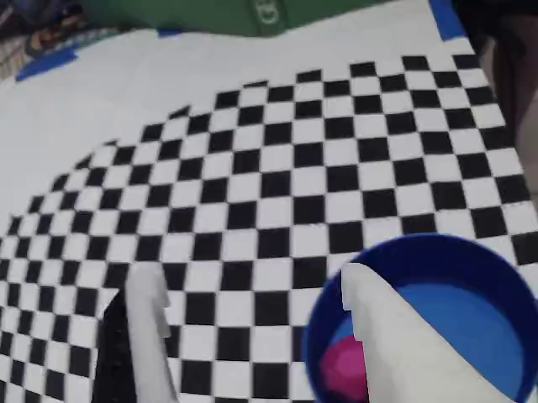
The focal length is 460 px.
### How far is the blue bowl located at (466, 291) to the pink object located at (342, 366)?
Roughly 7.8 centimeters

